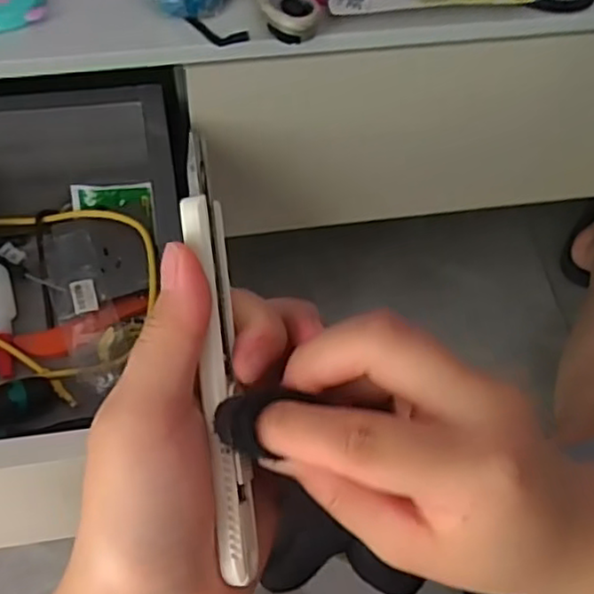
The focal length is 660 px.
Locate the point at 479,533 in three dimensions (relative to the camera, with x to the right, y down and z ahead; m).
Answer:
(0.052, 0.068, 0.186)

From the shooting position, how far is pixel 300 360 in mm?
200

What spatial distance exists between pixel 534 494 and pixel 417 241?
0.780 meters

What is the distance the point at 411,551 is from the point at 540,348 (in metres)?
0.708

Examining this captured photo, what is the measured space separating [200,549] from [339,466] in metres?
0.051

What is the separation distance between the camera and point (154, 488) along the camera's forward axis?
0.178m

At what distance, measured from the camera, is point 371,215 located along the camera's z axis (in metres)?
0.970

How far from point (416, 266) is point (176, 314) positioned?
776mm

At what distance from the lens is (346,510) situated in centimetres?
20.3

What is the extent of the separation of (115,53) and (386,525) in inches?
17.57

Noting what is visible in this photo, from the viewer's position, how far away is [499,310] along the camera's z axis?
92.4 cm

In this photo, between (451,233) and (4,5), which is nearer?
(4,5)

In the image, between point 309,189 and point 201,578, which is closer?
point 201,578

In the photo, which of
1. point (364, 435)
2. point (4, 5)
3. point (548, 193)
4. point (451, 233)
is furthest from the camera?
point (451, 233)

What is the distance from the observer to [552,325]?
2.915 ft

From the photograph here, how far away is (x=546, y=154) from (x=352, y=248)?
0.280m

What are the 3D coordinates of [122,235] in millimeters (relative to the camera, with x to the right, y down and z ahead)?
(-159, -54, 611)

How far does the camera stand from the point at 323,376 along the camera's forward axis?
7.79 inches

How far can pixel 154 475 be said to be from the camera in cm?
17.8

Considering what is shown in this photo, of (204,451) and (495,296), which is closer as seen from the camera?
(204,451)

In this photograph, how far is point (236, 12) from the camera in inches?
19.98

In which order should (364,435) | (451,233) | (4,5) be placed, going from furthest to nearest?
(451,233) > (4,5) > (364,435)

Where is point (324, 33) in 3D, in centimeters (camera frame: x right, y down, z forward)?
(1.9, -19.0, 51.2)
